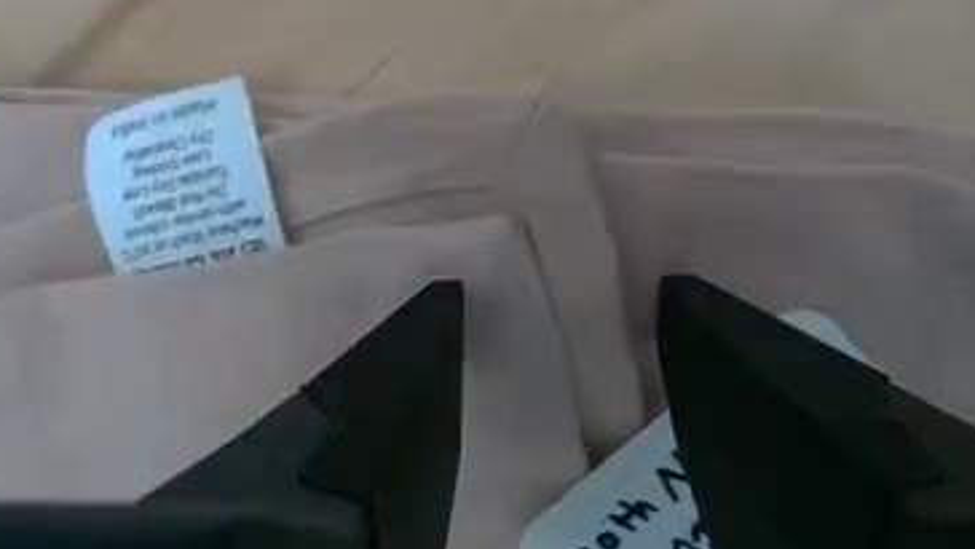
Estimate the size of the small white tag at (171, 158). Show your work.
Real size ≈ 2.4 cm
Edges: (156, 97), (198, 263)
Size in pixels = √((198 − 156)² + (263 − 97)²) = 171 px
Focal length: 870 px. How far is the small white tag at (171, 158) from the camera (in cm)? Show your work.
Depth = focal length × real size ÷ size in pixels = 870 × 2.4 ÷ 171 = 12.2 cm
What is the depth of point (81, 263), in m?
0.126
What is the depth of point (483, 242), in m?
0.114
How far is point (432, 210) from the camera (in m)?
0.117
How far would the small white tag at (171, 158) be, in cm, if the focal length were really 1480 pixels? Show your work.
Depth = focal length × real size ÷ size in pixels = 1480 × 2.4 ÷ 171 = 20.8 cm
